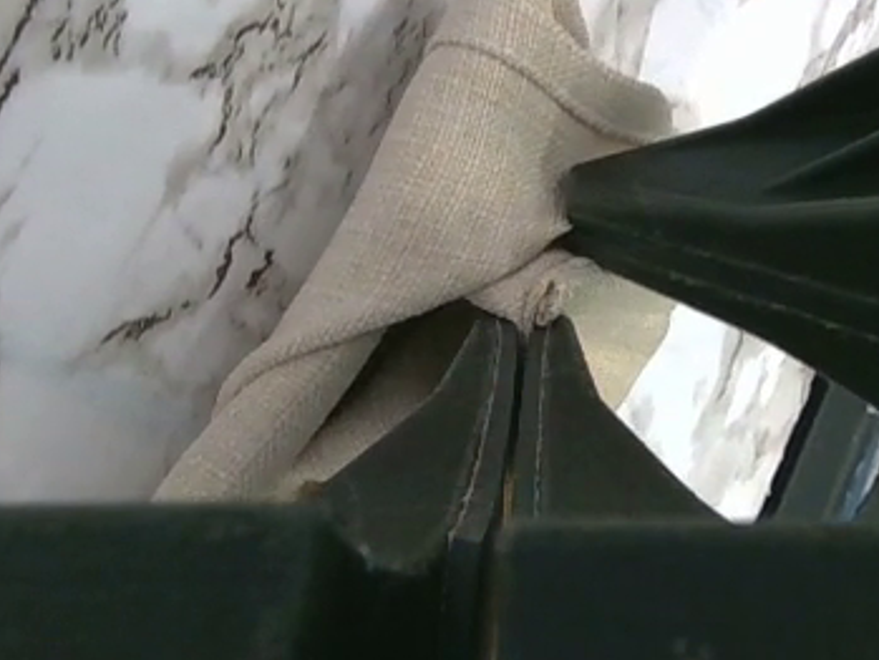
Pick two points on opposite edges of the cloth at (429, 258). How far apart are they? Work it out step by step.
True span ≈ 3.3 cm
Opposite edges: (348, 209), (538, 324)
Span in pixels = √((538 − 348)² + (324 − 209)²) = 222 px
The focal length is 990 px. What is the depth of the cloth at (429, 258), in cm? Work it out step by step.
Distance from the camera = focal length × true span ÷ span in pixels = 990 × 3.3 ÷ 222 = 14.7 cm
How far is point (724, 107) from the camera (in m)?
0.260
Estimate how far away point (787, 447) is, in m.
0.341
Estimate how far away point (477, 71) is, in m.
0.146
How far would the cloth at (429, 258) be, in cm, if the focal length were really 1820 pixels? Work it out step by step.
Distance from the camera = focal length × true span ÷ span in pixels = 1820 × 3.3 ÷ 222 = 27.1 cm
